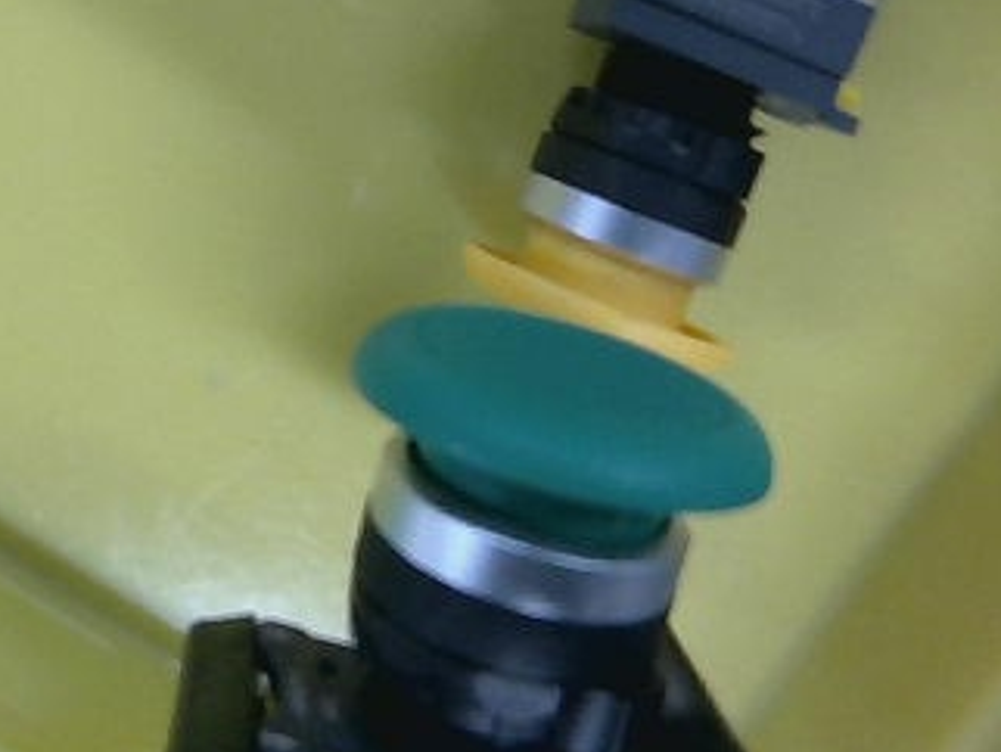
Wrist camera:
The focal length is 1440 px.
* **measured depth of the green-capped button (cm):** 13.7
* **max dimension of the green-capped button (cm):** 3.9
